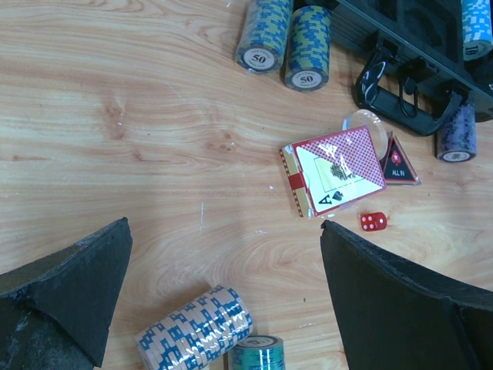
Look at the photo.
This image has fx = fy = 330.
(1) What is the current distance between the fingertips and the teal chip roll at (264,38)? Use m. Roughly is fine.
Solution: 0.19 m
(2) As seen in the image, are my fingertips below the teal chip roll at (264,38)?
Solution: yes
